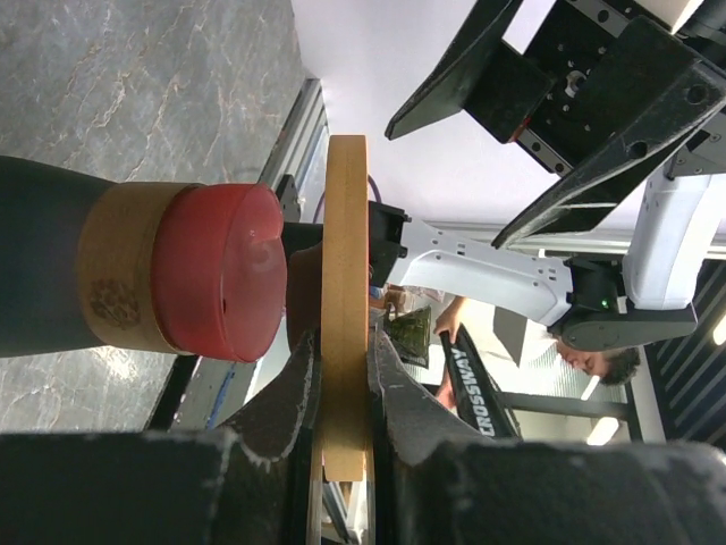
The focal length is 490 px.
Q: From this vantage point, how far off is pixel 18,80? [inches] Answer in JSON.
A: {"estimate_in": 9.0}
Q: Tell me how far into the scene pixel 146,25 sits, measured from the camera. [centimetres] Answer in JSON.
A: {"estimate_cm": 32.1}
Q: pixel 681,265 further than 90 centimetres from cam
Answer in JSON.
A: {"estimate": false}
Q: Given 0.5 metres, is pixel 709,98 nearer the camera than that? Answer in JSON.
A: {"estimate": true}
